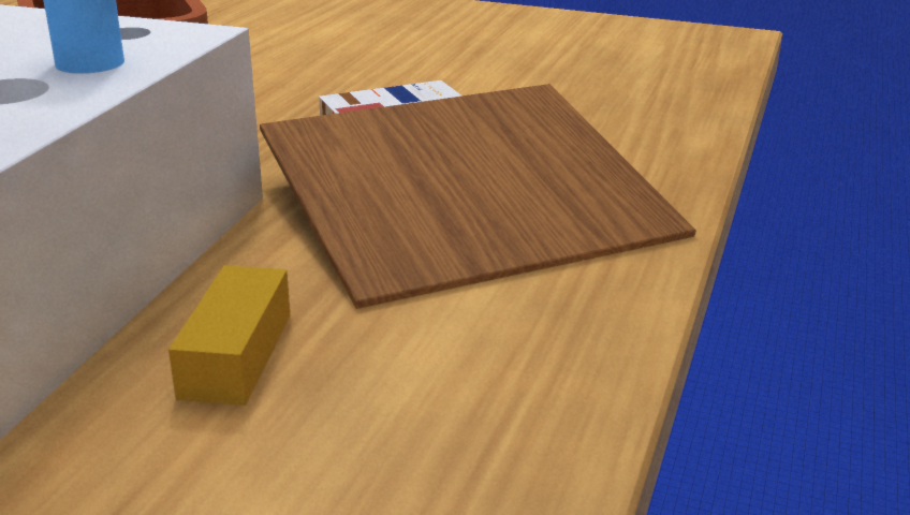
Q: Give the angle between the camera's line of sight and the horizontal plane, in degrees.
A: roughly 28°
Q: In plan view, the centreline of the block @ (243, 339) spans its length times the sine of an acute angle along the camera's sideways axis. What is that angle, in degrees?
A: roughly 6°
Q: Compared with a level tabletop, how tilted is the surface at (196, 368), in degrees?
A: roughly 90°
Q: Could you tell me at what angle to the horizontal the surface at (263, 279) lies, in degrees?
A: roughly 0°
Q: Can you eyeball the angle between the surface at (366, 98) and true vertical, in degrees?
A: roughly 90°
